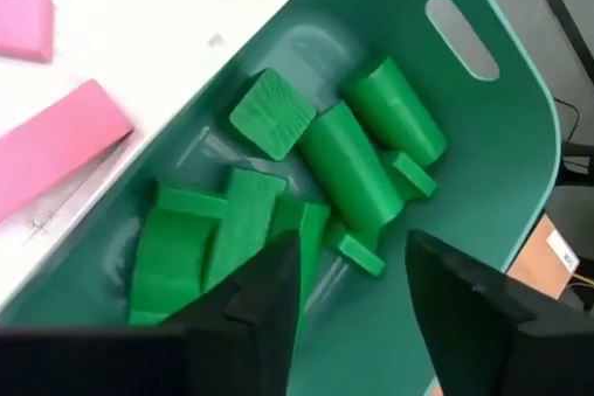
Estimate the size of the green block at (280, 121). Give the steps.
Real span ≈ 3.2 cm
Edges: (246, 93), (300, 137)
Span in the image = √((300 − 246)² + (137 − 93)²) = 70 px
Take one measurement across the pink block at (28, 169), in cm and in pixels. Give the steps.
Real span ≈ 2.5 cm
Edges: (6, 135), (42, 192)
Span in the image = √((42 − 6)² + (192 − 135)²) = 67 px
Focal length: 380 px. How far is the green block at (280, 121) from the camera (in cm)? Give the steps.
Distance from the camera = focal length × real span ÷ span in the image = 380 × 3.2 ÷ 70 = 17.4 cm
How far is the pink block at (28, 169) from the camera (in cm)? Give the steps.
Distance from the camera = focal length × real span ÷ span in the image = 380 × 2.5 ÷ 67 = 14.2 cm
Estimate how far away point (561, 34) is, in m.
1.516
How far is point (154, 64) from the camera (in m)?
0.169
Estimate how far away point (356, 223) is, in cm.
20.6
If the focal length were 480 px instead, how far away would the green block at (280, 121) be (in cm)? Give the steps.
Distance from the camera = focal length × real span ÷ span in the image = 480 × 3.2 ÷ 70 = 21.9 cm
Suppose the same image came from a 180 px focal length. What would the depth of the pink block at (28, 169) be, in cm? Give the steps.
Distance from the camera = focal length × real span ÷ span in the image = 180 × 2.5 ÷ 67 = 6.7 cm
